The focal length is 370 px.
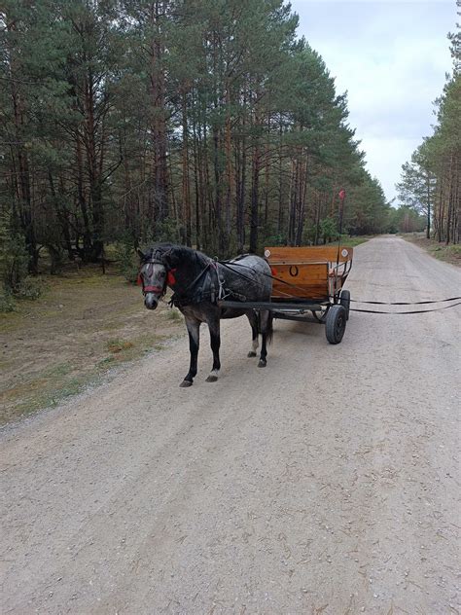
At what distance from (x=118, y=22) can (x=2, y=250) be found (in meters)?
10.8

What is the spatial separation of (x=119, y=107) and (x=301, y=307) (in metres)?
17.1

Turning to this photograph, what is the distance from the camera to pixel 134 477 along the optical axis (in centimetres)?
305

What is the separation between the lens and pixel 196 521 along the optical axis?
256 centimetres

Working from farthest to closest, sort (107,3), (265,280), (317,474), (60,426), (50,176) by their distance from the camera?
(50,176)
(107,3)
(265,280)
(60,426)
(317,474)

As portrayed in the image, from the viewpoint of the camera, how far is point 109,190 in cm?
1997

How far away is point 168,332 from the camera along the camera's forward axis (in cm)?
791

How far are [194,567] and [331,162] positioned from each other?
27.2 meters

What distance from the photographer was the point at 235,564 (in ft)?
7.18

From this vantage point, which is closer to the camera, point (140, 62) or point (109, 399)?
point (109, 399)

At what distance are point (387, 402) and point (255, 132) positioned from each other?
1934 centimetres

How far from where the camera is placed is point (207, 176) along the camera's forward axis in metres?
25.2

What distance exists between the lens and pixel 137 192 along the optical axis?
80.1 ft

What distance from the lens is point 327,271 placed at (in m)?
6.52

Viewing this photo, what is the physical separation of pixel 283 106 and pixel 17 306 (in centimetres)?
1657

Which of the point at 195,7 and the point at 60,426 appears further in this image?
the point at 195,7

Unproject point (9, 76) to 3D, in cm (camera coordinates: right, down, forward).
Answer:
(-707, -738, 1182)

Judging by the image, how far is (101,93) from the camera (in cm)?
1894

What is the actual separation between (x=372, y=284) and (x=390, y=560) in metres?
11.6

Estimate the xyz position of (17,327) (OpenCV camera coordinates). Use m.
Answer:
(-4.95, 0.46, 8.59)

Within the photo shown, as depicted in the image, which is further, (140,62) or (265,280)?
(140,62)

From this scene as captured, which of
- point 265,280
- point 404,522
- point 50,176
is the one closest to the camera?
point 404,522

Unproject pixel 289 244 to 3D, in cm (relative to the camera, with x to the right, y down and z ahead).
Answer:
(476, -507, 2992)
